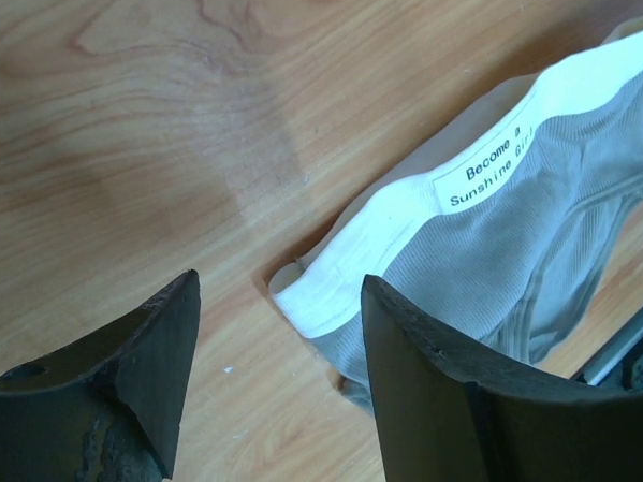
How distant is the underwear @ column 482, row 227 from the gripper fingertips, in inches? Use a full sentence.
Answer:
Distance from the claw tips to the underwear @ column 482, row 227 is estimated at 5.2 in.
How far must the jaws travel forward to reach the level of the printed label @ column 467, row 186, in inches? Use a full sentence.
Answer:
Projected onto the approach axis, the distance from the fingertips to the printed label @ column 467, row 186 comes to 2.6 in.
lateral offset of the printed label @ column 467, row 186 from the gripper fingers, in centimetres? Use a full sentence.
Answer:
The left-right offset of the printed label @ column 467, row 186 with respect to the end effector is 8.3 cm right.
